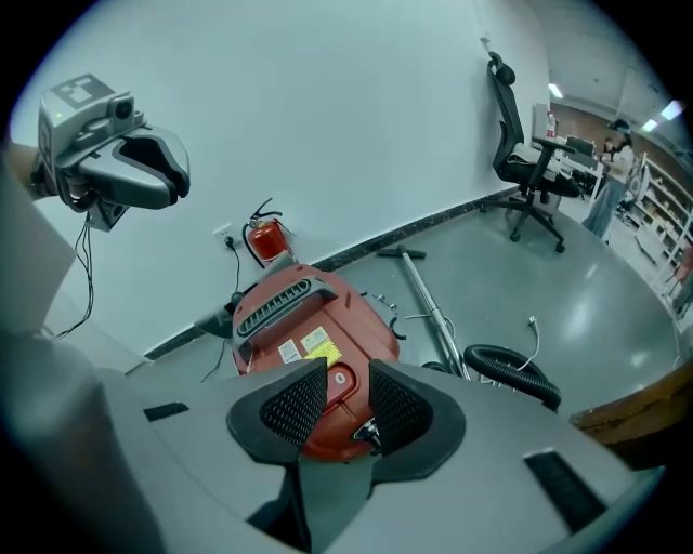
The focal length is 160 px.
I want to know how far the power switch at (338, 378) is from the spot at pixel (244, 363). Give it in centimetres.
12.3cm

I want to know how far the spot at pixel (245, 243) is from the spot at pixel (470, 271). Give it in centimetres.
107.3cm

I want to know how far the spot at pixel (415, 321) is from the spot at pixel (429, 337). Give it in centimetres.
8.2cm

I want to know how far the spot at pixel (252, 137) is from the spot at pixel (465, 354). Give it in centimetres.
97.2cm

Check if the power switch at (338, 378) is closer to camera than the spot at pixel (415, 321). Write 1 for yes and 0 for no.
1

Please determine whether the spot at pixel (244, 363) is closer to the camera than the spot at pixel (470, 271). Write 1 for yes and 0 for no.
1

In this picture, how far from the camera is the spot at pixel (465, 354)? Give it in centimetres.
37.9cm

